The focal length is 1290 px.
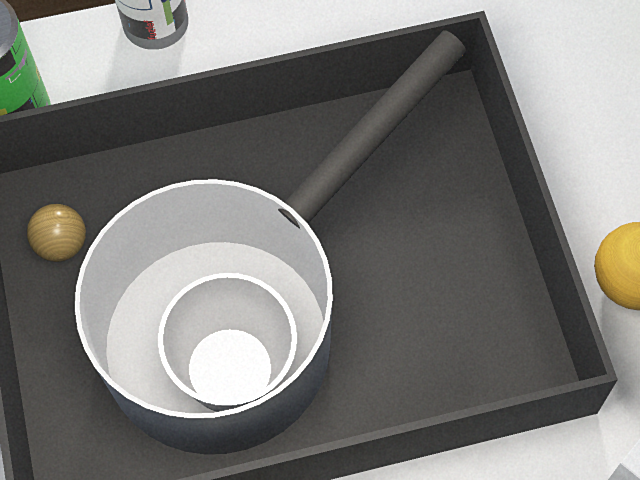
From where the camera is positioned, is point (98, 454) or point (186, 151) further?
point (186, 151)

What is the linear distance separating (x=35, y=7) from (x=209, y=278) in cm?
82.4

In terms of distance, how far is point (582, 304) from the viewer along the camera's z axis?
86.6 cm

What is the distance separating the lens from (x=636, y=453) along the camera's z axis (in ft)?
2.618

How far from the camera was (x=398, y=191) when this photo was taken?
98.5 cm

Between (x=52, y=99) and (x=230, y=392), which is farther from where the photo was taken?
(x=52, y=99)

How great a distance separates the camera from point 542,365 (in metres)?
0.924

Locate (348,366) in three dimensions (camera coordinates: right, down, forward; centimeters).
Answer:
(2.1, 9.1, 92.6)

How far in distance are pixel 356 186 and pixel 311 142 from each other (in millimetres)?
52

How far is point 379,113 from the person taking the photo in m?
0.886

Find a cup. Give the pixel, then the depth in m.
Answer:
(227, 340), 0.916 m

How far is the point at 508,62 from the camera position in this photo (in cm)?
103.5

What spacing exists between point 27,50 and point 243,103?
16.6 cm

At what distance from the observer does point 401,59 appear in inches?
38.98

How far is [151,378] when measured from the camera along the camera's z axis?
92.1cm

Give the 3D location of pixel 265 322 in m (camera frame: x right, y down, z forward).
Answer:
(-0.038, 0.057, 0.890)

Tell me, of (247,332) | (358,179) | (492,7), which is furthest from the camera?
(492,7)

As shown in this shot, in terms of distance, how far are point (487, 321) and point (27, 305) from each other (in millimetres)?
338
